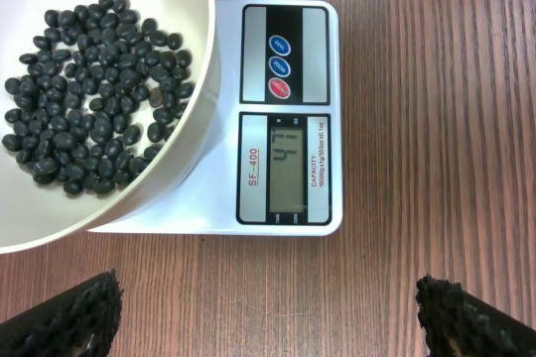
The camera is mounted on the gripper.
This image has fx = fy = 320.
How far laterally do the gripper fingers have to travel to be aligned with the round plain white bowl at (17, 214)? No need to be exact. 129 mm left
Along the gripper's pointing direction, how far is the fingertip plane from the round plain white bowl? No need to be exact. 64 mm
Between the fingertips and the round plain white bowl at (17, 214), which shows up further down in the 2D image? The fingertips
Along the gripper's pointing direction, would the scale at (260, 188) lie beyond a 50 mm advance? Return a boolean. True
